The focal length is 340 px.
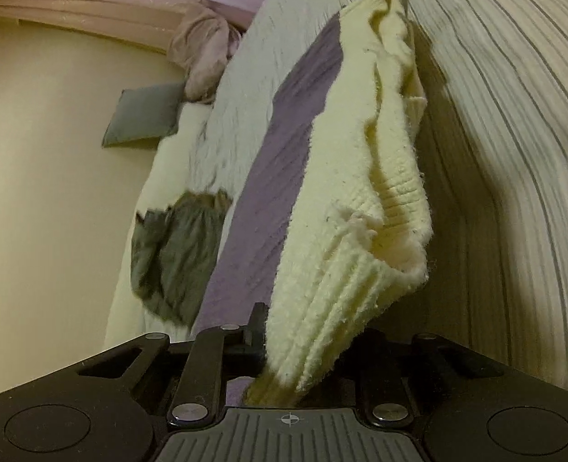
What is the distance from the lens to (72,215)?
4.462 feet

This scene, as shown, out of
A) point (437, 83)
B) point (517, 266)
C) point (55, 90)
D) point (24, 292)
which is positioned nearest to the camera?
point (517, 266)

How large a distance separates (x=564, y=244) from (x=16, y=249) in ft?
5.605

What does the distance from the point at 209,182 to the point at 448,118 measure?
0.839 metres

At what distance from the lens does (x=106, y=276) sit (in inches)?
53.46

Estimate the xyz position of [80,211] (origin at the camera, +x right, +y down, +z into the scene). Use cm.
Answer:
(-95.1, -9.2, 138.6)

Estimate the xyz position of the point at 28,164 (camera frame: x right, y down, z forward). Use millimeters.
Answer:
(-1266, -324, 1308)

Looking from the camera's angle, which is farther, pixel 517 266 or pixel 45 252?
pixel 45 252

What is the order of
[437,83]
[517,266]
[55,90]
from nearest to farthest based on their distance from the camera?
1. [517,266]
2. [437,83]
3. [55,90]

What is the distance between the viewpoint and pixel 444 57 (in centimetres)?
20.3

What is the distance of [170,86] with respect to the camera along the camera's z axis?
1.606 meters

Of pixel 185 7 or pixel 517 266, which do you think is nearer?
pixel 517 266

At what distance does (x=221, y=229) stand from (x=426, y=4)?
56.8 cm

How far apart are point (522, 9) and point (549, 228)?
14.0 cm

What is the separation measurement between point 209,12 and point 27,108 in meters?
1.148

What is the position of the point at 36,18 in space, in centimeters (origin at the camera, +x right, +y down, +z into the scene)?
(-166.5, -141.1, 147.6)

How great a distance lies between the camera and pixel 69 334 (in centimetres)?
121.5

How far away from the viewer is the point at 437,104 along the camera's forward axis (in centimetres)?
20.3

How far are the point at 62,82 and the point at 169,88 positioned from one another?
2.293ft

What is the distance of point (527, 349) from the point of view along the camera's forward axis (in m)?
0.112

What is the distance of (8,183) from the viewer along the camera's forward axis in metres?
1.230

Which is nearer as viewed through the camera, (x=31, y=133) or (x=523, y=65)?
(x=523, y=65)

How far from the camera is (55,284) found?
124.1cm
